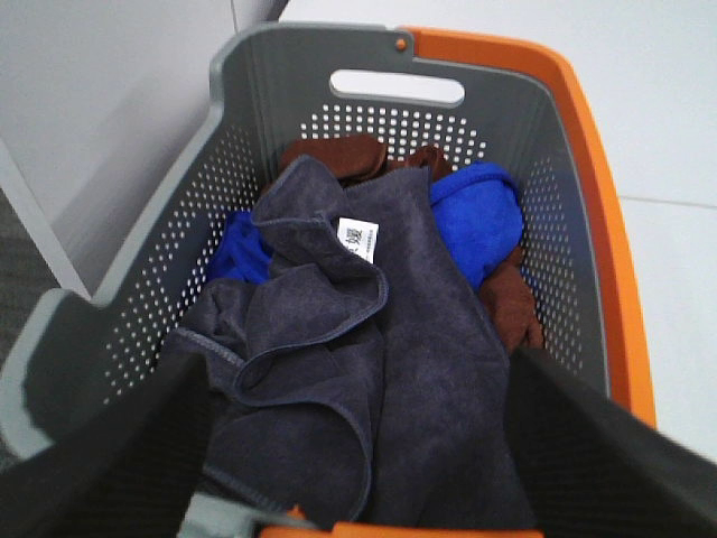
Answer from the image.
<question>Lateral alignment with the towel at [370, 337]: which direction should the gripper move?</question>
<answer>Right.</answer>
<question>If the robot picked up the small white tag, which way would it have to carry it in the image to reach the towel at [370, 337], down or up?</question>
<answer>Down.</answer>
